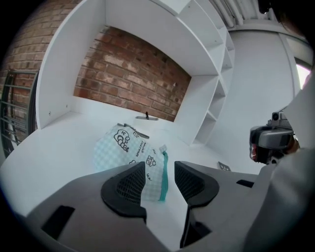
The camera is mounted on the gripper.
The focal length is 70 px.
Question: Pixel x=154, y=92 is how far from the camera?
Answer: approximately 0.533 m

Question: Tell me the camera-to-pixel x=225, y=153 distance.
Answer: approximately 0.531 m

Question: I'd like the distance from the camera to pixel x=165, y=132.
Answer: approximately 0.552 m

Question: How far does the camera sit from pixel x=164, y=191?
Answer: approximately 0.117 m

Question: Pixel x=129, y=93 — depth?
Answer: approximately 0.448 m

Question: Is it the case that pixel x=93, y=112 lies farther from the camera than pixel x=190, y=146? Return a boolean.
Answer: false

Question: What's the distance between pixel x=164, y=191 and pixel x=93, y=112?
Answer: approximately 0.451 m

